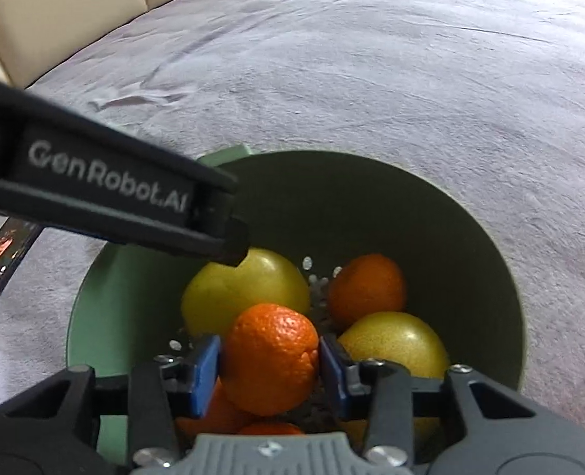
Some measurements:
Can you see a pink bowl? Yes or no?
No

